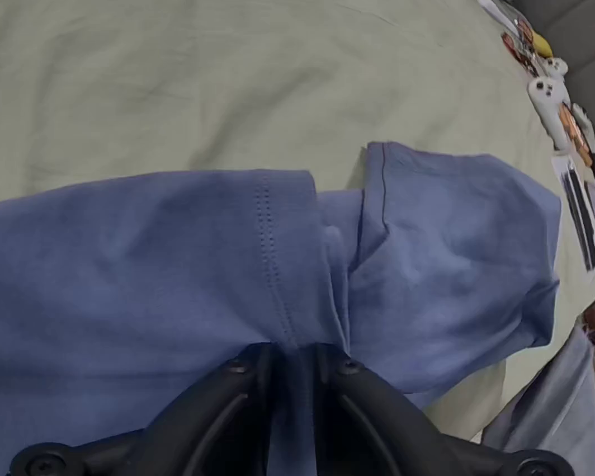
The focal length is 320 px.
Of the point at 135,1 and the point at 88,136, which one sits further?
the point at 135,1

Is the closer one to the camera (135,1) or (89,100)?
(89,100)

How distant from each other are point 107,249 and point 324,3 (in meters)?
0.246

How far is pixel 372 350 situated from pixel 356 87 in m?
0.167

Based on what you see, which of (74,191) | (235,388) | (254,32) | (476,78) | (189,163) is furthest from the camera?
(476,78)

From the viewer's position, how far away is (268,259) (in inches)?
4.46

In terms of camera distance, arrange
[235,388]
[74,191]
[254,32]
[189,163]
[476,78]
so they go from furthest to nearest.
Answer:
[476,78] > [254,32] > [189,163] > [74,191] > [235,388]

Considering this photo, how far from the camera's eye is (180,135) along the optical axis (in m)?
0.138

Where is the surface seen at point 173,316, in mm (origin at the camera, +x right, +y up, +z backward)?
(-46, -30, -111)

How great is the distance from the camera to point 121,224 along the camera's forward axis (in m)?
0.108

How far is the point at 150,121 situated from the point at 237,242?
0.076m

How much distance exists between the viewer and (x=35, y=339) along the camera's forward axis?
9.5 centimetres

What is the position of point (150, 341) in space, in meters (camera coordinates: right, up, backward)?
(-0.056, -0.040, -0.110)

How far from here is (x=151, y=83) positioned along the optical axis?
136mm

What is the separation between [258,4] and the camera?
0.596 feet

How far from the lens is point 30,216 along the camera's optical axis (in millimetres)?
96

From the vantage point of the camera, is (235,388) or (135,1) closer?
(235,388)

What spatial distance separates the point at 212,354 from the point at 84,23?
0.610 ft

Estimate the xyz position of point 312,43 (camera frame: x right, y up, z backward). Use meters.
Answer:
(0.011, 0.135, -0.194)

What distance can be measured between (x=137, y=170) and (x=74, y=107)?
4.7 cm

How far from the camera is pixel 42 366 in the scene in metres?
0.095

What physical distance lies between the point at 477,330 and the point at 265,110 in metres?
0.180

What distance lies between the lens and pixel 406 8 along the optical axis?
0.280m
